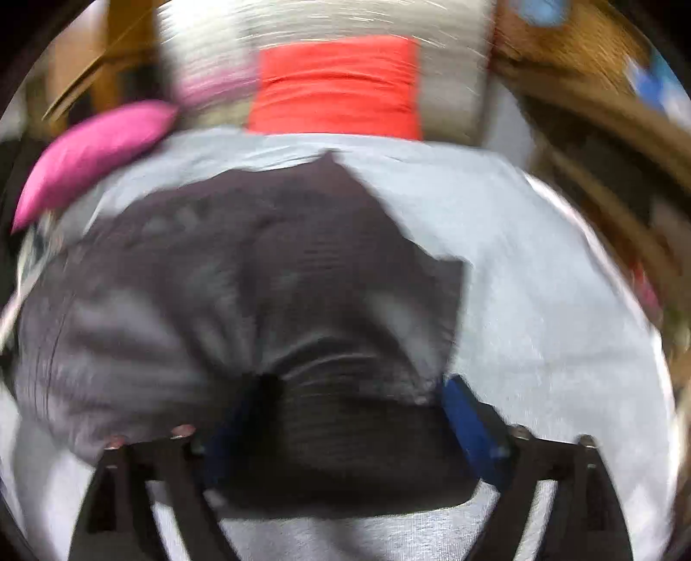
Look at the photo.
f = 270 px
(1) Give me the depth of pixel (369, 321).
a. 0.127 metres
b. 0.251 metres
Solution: a.
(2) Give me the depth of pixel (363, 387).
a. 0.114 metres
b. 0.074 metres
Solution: a.
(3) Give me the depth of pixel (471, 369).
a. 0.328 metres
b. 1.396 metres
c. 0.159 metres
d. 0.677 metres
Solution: c.
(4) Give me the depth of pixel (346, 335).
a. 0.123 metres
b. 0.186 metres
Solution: a.
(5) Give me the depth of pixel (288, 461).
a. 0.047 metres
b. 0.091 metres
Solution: b.
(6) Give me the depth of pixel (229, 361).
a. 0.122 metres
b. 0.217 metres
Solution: a.
